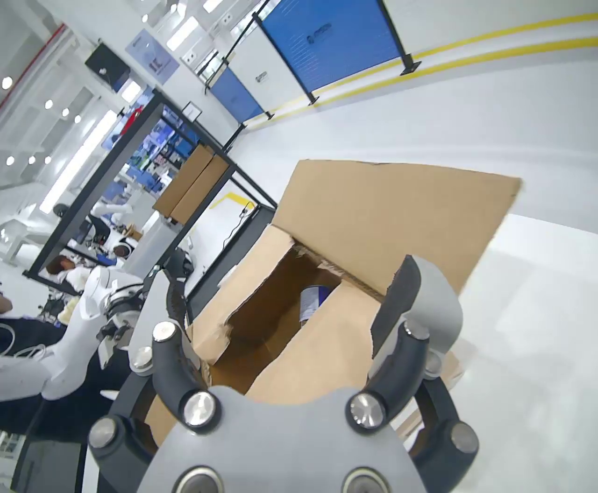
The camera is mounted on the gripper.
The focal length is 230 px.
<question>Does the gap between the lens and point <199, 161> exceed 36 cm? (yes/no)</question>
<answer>Yes</answer>
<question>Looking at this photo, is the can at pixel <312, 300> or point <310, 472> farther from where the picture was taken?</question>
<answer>The can at pixel <312, 300></answer>
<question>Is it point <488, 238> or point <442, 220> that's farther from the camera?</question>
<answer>Point <442, 220></answer>
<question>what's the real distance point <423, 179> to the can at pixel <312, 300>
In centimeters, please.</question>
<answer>24.0 cm</answer>
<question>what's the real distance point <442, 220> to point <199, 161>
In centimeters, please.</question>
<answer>90.9 cm</answer>
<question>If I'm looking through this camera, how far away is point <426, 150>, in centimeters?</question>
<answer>126.4 cm</answer>
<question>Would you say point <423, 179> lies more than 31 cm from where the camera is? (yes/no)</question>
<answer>No</answer>
